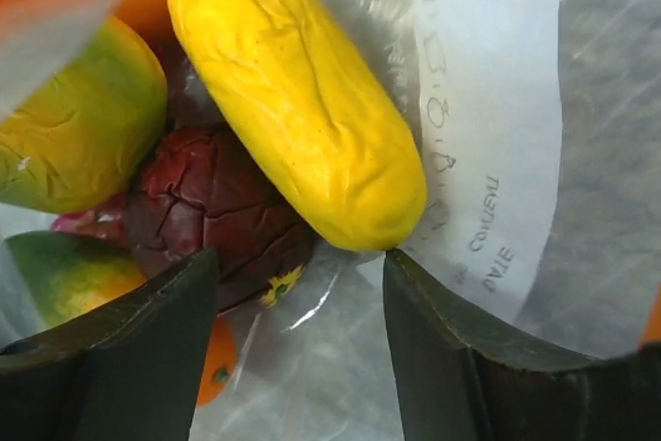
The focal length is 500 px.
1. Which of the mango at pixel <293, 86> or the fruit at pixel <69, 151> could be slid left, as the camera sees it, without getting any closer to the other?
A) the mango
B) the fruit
B
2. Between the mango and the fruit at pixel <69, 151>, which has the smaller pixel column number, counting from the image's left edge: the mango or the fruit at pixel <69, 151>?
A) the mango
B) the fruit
B
